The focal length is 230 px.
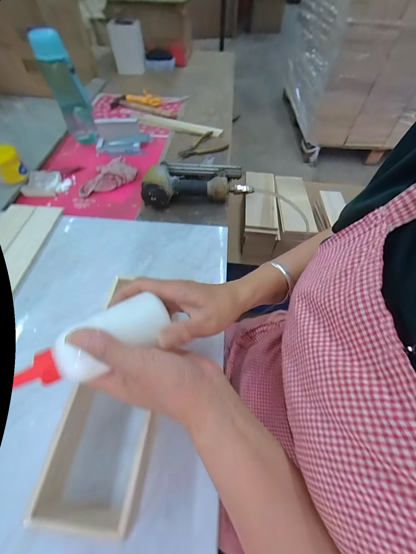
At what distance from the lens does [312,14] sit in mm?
1732

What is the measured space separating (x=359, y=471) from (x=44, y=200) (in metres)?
0.719

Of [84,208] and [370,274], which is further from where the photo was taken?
[84,208]

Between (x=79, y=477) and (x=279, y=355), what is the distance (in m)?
0.298

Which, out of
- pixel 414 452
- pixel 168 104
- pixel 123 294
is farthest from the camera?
pixel 168 104

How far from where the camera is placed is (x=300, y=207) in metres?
0.806

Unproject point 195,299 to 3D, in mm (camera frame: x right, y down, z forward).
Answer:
(-14, 24, 246)

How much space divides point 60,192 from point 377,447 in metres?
0.724

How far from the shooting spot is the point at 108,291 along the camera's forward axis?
42.0 centimetres

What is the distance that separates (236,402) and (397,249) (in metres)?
0.172

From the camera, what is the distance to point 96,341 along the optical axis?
18.3 cm

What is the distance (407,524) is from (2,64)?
1306mm

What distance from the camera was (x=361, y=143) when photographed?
172.8 centimetres

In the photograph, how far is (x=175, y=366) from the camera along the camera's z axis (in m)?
0.189

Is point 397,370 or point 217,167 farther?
point 217,167

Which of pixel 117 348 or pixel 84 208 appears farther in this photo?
pixel 84 208

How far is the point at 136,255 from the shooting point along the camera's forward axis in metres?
0.456

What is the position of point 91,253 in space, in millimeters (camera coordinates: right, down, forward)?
(-232, -47, 456)

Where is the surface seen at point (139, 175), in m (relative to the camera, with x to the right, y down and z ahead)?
(-0.187, -0.277, 0.622)

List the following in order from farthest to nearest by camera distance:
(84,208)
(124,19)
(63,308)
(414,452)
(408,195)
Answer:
1. (124,19)
2. (84,208)
3. (63,308)
4. (408,195)
5. (414,452)

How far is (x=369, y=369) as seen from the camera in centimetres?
14.1

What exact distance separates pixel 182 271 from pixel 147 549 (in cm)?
36.0

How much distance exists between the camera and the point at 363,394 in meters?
0.135
